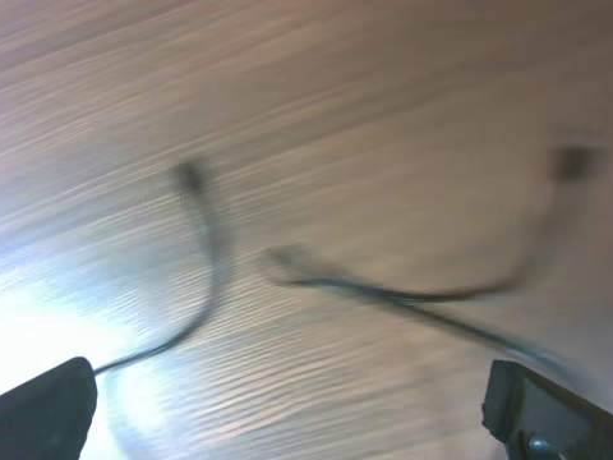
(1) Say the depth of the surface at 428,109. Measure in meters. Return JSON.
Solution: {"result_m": 0.242}
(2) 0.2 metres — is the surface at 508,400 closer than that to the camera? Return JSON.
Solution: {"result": true}
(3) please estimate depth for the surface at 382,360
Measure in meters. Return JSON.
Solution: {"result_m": 0.222}
